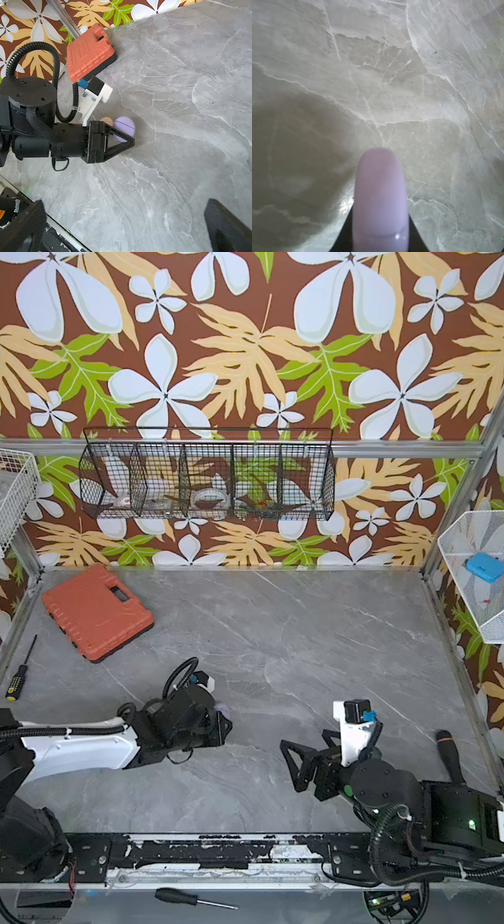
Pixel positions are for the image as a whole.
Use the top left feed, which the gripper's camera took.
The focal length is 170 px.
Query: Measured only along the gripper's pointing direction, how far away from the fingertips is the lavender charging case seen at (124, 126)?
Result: 22.6 cm
